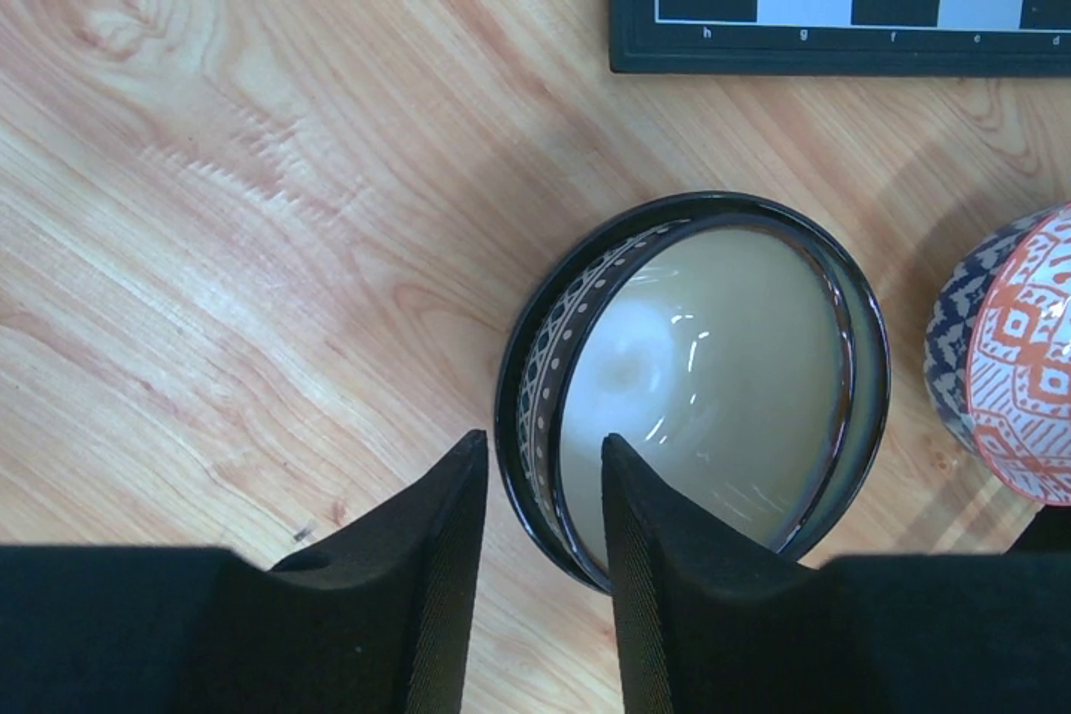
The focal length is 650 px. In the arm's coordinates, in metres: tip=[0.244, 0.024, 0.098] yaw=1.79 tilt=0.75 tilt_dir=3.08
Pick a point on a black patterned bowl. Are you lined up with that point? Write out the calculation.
Black patterned bowl: at (571, 298)
Spot straight below the gripper: (524, 421)
Gap right in the picture ≈ 0.012 m
Gap up in the picture ≈ 0.032 m
Picture right, in the arm's axes = (cos(yaw), sin(yaw)) = (cos(1.79), sin(1.79)) = (-0.217, 0.976)
Picture up, in the arm's axes = (-sin(yaw), cos(yaw)) = (-0.976, -0.217)
Move = gap right · picture right + gap up · picture up = 0.012 · (-0.217, 0.976) + 0.032 · (-0.976, -0.217) = (-0.034, 0.005) m
Target = tip + move = (0.244, 0.024) + (-0.034, 0.005) = (0.210, 0.029) m
Length of the move = √((-0.034)² + 0.005²) = 0.034 m
Lined up (within 0.02 m)? 0.034 ≥ 0.02, so no
